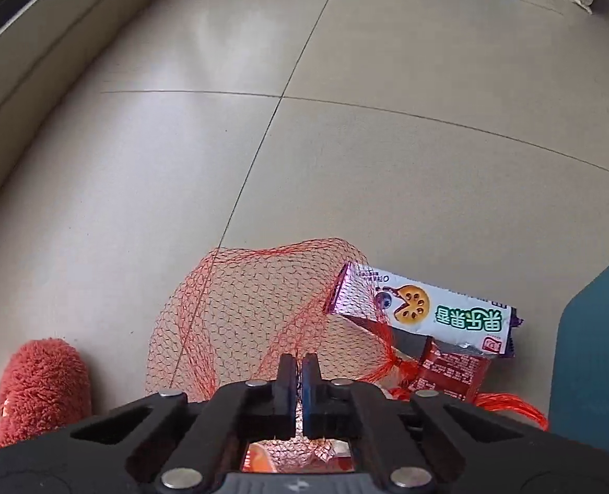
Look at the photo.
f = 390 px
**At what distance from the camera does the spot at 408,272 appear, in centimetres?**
42.8 cm

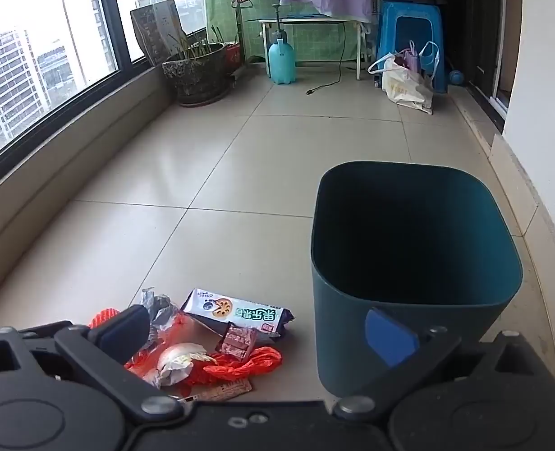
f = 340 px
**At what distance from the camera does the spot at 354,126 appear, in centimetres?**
113.4 cm

